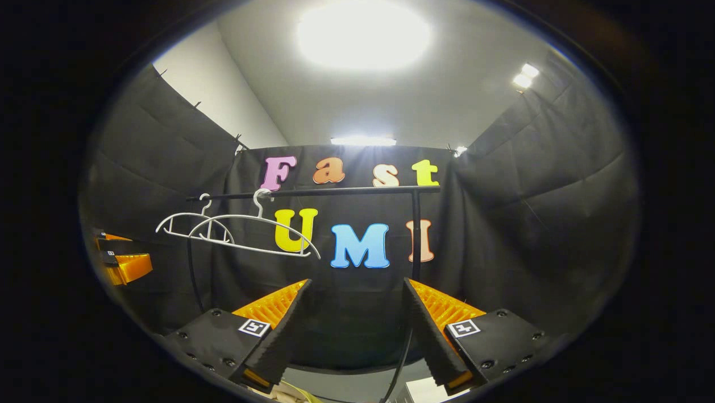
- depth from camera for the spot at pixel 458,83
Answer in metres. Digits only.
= 1.71
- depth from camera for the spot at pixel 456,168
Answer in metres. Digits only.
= 1.19
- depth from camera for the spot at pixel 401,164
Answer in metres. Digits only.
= 1.25
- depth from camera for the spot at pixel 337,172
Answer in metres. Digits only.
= 1.23
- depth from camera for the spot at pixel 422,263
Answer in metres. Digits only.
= 0.99
